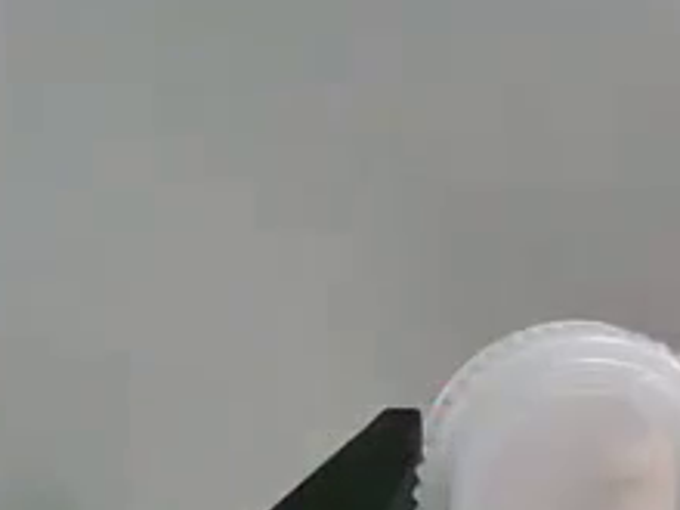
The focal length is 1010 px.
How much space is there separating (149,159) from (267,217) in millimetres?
38

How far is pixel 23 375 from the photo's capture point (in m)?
0.30

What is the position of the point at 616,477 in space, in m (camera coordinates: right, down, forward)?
(0.023, 0.019, 0.081)

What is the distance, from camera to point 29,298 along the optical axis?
30.0 centimetres

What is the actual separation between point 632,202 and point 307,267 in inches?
3.45

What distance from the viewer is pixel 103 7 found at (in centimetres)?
29.4

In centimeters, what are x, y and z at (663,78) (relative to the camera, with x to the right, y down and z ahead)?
(8.2, -4.5, 24.8)

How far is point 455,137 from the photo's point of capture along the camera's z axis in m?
0.26

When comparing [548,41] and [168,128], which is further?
[168,128]

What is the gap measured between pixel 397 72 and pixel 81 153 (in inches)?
3.64

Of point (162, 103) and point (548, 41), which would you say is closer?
point (548, 41)

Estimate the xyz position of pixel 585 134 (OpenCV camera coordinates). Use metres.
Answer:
(0.063, -0.031, 0.253)

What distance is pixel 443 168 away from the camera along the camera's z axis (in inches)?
10.41

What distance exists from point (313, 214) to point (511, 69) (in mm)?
65

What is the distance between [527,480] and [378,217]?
0.19 m

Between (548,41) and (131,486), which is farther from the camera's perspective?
(131,486)

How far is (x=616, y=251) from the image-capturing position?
0.25 m

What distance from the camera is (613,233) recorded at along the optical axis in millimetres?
251

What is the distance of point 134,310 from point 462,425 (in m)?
0.22

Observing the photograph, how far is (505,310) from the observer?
0.850ft

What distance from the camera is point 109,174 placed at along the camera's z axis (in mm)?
293
